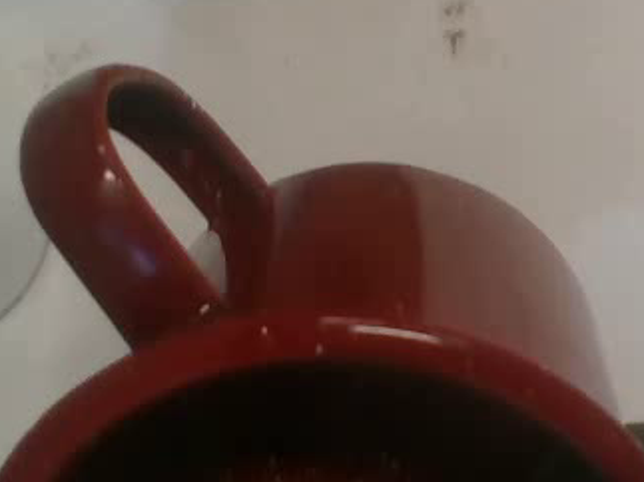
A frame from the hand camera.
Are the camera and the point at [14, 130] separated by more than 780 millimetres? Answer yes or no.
no
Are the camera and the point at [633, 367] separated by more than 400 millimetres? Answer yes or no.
no
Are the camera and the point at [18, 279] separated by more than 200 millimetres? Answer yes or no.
yes
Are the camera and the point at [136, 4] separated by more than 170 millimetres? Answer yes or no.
yes
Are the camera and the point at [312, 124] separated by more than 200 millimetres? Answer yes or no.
yes
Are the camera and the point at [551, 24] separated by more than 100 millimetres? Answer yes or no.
yes
